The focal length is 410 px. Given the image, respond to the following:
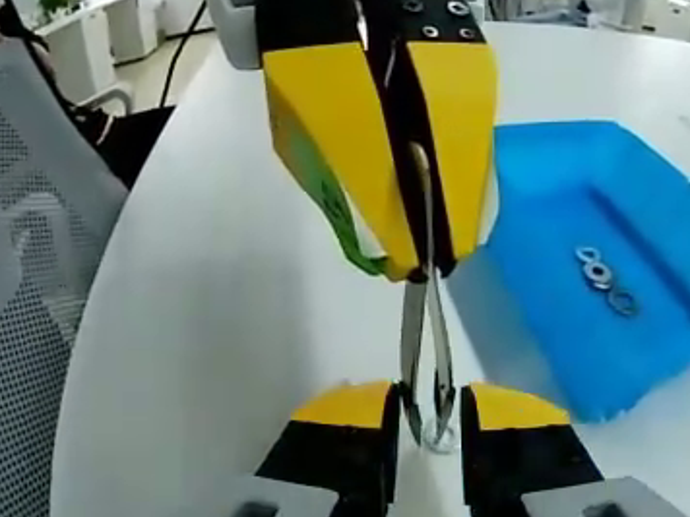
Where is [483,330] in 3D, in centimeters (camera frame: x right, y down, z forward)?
(6.3, 3.5, 18.3)

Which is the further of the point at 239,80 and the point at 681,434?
the point at 239,80

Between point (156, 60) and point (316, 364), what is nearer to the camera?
point (316, 364)

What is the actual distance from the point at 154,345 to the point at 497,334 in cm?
16.7

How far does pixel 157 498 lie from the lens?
0.134m

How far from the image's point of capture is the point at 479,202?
0.073 metres

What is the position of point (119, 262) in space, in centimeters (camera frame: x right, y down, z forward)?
(-14.6, 0.7, 23.6)

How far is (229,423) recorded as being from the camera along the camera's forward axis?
16.0 cm

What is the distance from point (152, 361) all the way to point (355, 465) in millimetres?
147

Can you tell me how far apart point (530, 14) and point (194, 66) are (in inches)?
99.46

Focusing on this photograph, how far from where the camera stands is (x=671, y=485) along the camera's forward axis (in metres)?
0.108

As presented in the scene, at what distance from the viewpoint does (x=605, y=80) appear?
420mm

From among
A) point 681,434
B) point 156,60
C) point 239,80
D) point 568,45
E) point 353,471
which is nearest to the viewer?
point 353,471

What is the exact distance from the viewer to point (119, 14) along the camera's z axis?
2998 millimetres

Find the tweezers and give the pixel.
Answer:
[429, 318]

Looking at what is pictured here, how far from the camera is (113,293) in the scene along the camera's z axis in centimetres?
21.6

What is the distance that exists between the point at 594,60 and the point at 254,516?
66.4cm

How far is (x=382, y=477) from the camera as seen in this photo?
7.1 centimetres
